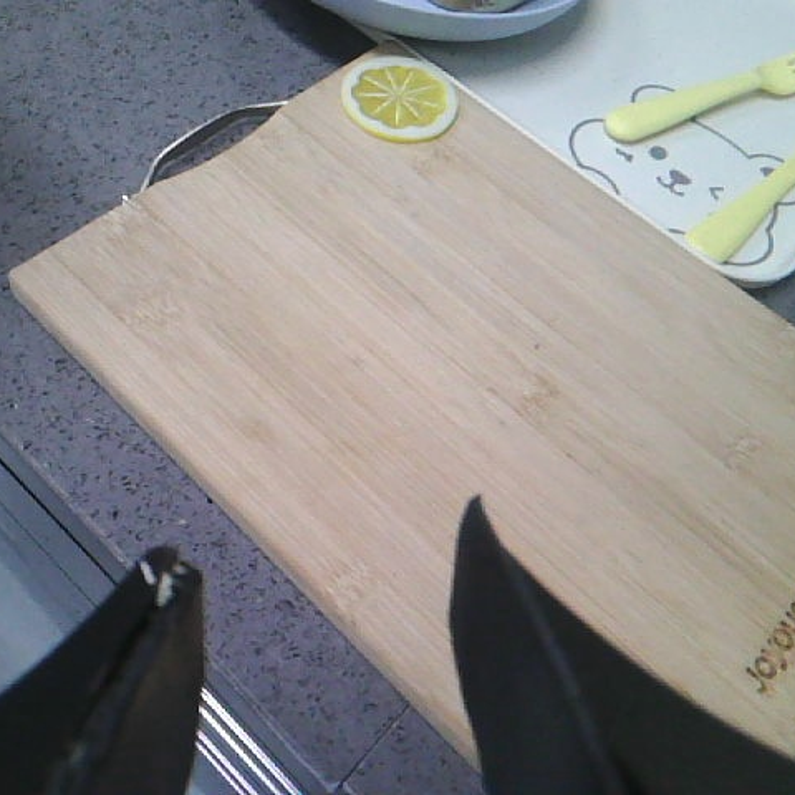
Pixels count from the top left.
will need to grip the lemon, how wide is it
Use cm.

5.8 cm

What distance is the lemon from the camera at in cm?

40.8 cm

